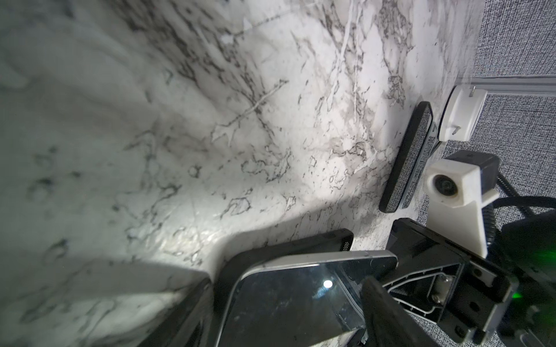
The surface at (212, 240) is how far from the camera (metres)? A rough figure will do. Reply in plain English. Maybe 0.09 m.
What's the z-distance of the surface at (358, 69) from the camera (metres)? A rough figure will do. Reply in plain English. 0.13 m or so.
which is deeper the surface at (112, 327) or the surface at (330, 70)
Reply in plain English. It's the surface at (330, 70).
